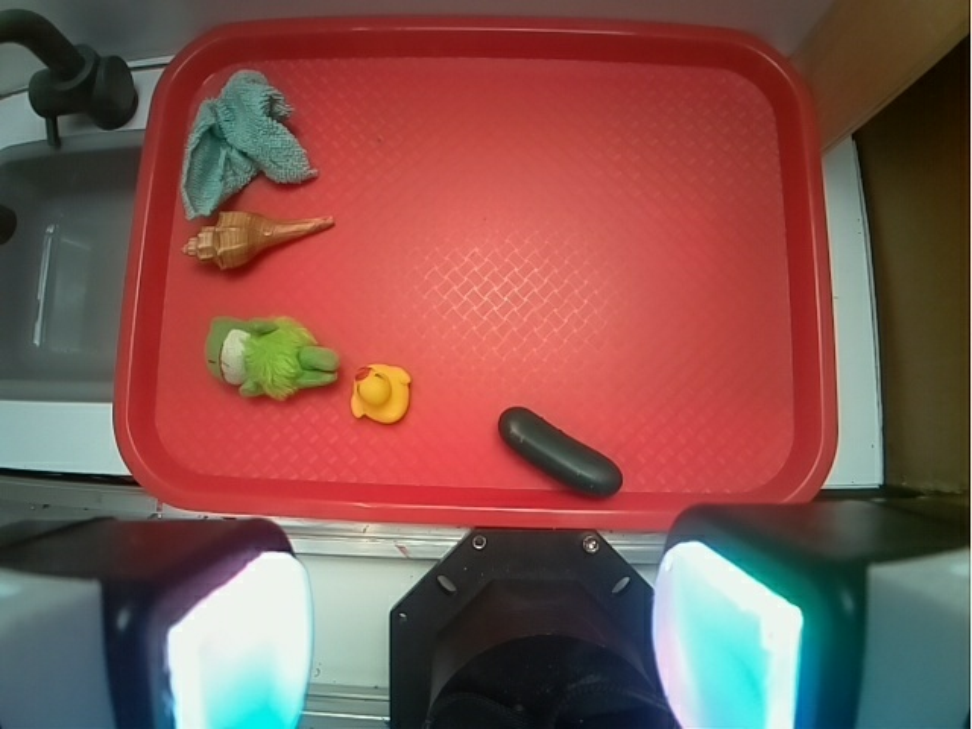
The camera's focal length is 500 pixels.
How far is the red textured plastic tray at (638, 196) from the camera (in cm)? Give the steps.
Real size ≈ 40.6 cm
Edge pixels: (129, 265), (829, 279)
Size in pixels = √((829 − 129)² + (279 − 265)²) = 700 px
Depth = focal length × real size / size in pixels = 500 × 40.6 / 700 = 29.0 cm
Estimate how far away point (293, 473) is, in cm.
28.4
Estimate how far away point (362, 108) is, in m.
0.30
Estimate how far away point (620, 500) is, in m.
0.27
